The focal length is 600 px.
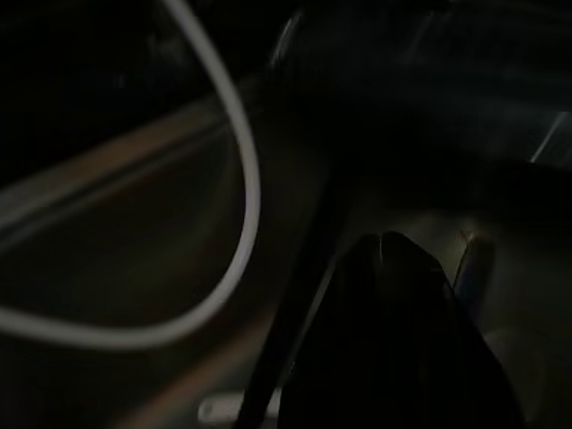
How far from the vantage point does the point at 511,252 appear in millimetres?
520

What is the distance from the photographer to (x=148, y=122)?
1.323 feet

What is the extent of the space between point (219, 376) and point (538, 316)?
0.256 metres

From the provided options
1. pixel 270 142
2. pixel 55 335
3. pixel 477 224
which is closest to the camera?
pixel 55 335

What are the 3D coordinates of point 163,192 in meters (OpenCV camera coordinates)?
(-0.082, -0.014, 0.406)

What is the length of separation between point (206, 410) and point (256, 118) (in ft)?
0.709

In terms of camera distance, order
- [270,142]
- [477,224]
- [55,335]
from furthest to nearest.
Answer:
[477,224], [270,142], [55,335]

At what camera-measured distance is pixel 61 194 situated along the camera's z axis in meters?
0.369

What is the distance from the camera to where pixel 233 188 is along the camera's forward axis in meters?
0.440

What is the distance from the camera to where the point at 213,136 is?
418 mm

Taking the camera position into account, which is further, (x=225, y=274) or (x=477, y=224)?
(x=477, y=224)

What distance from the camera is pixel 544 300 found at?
1.563 feet

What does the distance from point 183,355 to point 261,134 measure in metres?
0.171

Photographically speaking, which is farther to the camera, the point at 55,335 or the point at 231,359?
the point at 231,359

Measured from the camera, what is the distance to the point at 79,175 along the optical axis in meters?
0.377

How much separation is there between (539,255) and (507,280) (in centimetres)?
4.1

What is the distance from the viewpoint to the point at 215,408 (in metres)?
0.445

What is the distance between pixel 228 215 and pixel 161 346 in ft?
0.340

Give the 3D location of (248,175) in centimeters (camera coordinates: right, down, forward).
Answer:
(-2.7, -2.8, 42.7)

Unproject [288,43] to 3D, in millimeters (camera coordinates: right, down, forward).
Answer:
(2, -131, 451)

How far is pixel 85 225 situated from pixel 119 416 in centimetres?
14.1

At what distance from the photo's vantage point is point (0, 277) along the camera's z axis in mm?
350
